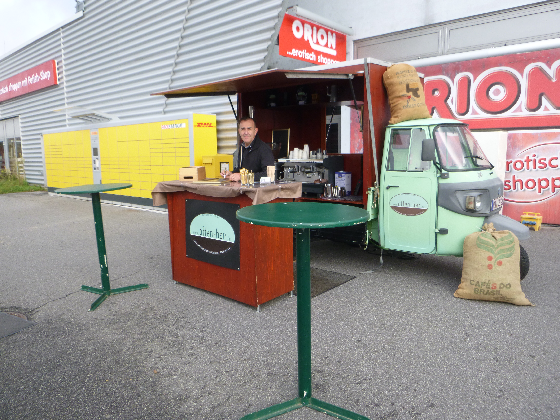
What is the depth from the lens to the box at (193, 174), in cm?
465.1
